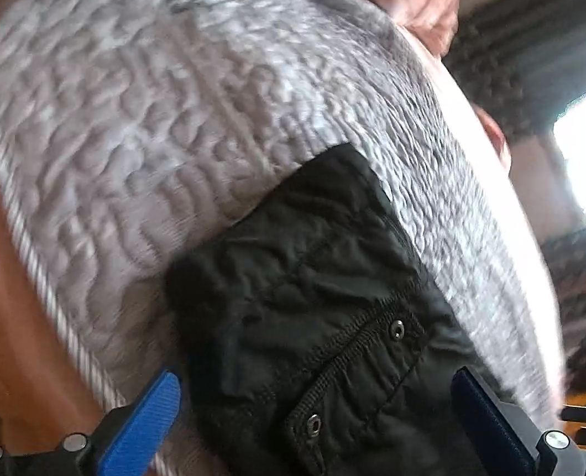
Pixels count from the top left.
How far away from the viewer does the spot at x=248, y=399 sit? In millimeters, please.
The spot at x=248, y=399 sits about 137mm away.

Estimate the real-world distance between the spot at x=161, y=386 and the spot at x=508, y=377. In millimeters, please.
It's about 522mm.

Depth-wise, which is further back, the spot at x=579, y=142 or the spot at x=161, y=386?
The spot at x=579, y=142 sits farther back.

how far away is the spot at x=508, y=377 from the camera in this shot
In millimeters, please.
Roughly 415mm.

